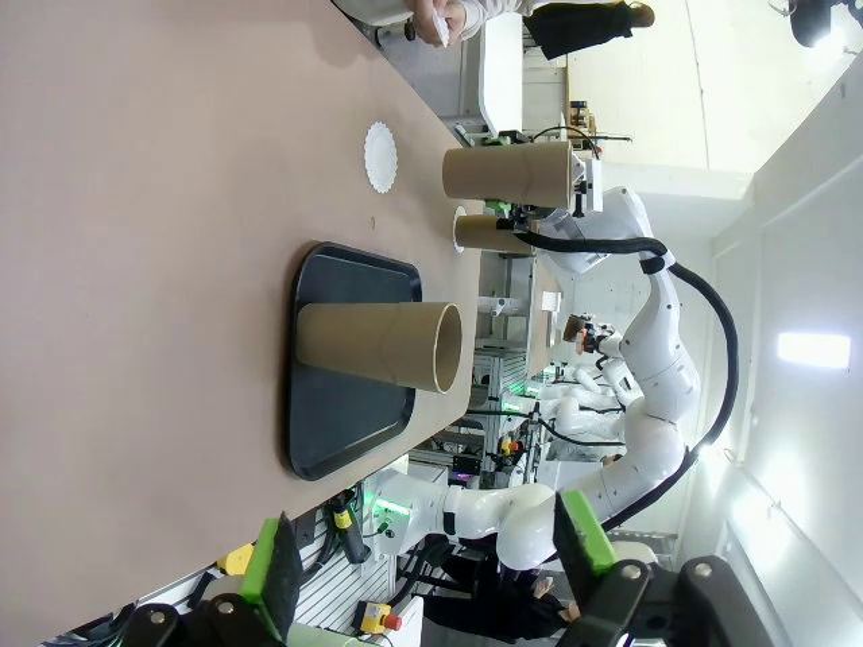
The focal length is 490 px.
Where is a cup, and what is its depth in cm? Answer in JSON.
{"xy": [406, 344], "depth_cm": 42.7}
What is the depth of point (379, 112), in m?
0.614
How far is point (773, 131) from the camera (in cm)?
314.4
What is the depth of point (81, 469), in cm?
25.9
